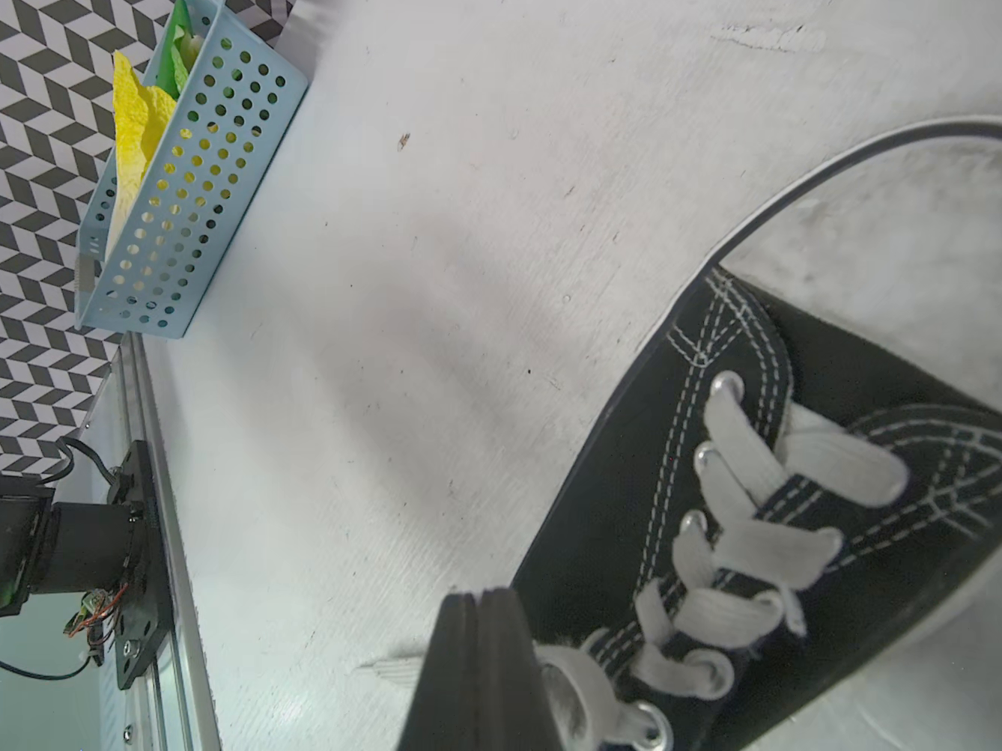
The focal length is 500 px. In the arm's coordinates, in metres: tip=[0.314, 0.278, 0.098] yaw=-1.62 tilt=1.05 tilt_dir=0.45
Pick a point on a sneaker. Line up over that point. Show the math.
Sneaker: at (967, 272)
Spot straight below the gripper: (597, 590)
Error right in the picture ≈ 0.094 m
Error up in the picture ≈ 0.067 m
Picture right, in the arm's axes = (cos(yaw), sin(yaw)) = (cos(-1.62), sin(-1.62)) = (-0.049, -0.999)
Picture up, in the arm's axes = (-sin(yaw), cos(yaw)) = (0.999, -0.049)
Move = error right * picture right + error up * picture up = 0.094 * (-0.049, -0.999) + 0.067 * (0.999, -0.049) = (0.062, -0.097) m
Target = tip + move = (0.314, 0.278) + (0.062, -0.097) = (0.376, 0.181) m
Distance to move = sqrt(0.062^2 + (-0.097)^2) = 0.115 m
Already lined up (within 0.02 m)? 0.115 >= 0.02, so no
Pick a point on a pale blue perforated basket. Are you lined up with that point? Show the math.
Pale blue perforated basket: at (143, 281)
Spot straight below the gripper: (597, 590)
Error right in the picture ≈ -0.368 m
Error up in the picture ≈ 0.200 m
Picture right, in the arm's axes = (cos(yaw), sin(yaw)) = (cos(-1.62), sin(-1.62)) = (-0.049, -0.999)
Picture up, in the arm's axes = (-sin(yaw), cos(yaw)) = (0.999, -0.049)
Move = error right * picture right + error up * picture up = -0.368 * (-0.049, -0.999) + 0.200 * (0.999, -0.049) = (0.218, 0.358) m
Target = tip + move = (0.314, 0.278) + (0.218, 0.358) = (0.532, 0.636) m
Distance to move = sqrt(0.218^2 + 0.358^2) = 0.419 m
Lined up (within 0.02 m)? 0.419 >= 0.02, so no
